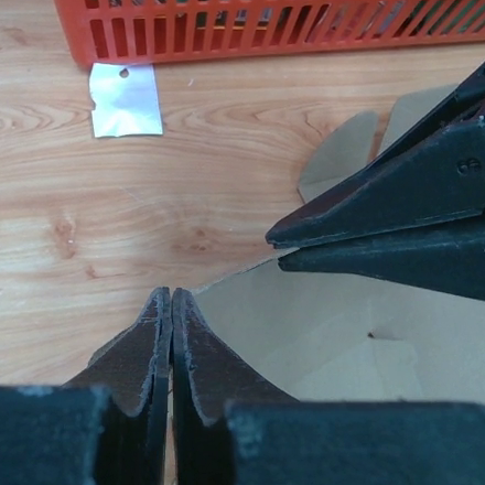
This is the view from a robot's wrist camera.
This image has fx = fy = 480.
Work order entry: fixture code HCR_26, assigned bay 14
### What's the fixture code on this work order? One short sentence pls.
The fixture code is HCR_26.

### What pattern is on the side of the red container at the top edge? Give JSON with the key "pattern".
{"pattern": "rows of slots, some upright and some slanted"}

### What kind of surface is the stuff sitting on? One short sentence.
It's sitting on a light brown surface with a wood-look finish.

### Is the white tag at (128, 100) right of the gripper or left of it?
Left

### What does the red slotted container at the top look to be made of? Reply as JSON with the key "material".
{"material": "plastic"}

